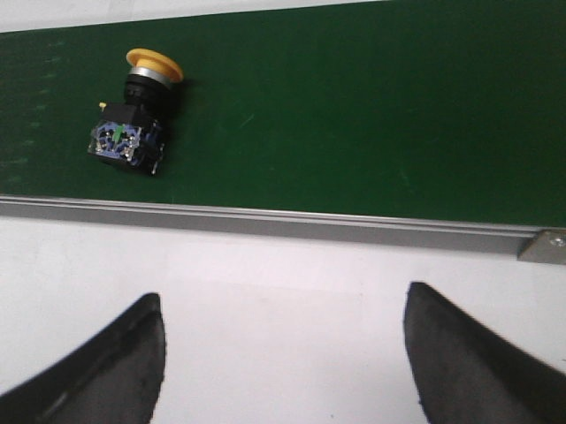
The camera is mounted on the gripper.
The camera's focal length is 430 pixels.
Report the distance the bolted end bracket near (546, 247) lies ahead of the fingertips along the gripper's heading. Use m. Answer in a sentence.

It's 0.123 m.

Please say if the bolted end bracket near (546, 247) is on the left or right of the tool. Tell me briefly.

The bolted end bracket near (546, 247)? right.

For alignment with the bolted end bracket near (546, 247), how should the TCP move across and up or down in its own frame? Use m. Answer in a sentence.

The gripper should go 0.145 m right and 0.039 m down.

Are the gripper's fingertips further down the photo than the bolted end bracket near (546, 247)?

Yes.

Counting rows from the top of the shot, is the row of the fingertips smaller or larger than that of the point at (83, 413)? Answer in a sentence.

The row number is smaller for the fingertips.

